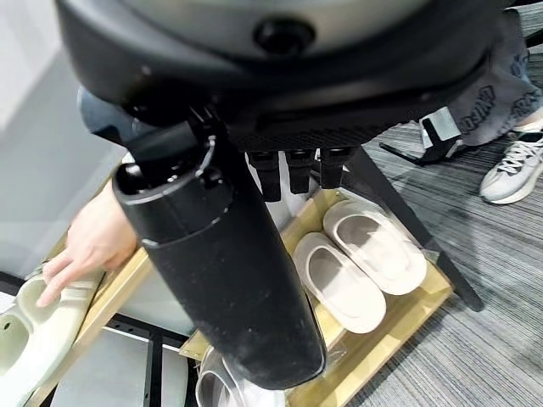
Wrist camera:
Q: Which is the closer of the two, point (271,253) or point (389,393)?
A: point (271,253)
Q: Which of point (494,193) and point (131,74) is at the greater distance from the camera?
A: point (494,193)
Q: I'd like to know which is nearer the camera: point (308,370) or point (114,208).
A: point (308,370)
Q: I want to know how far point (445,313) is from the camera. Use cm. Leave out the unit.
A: 64.2
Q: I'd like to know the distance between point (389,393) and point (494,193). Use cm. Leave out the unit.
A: 57.9
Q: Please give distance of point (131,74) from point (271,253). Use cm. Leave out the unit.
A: 4.8
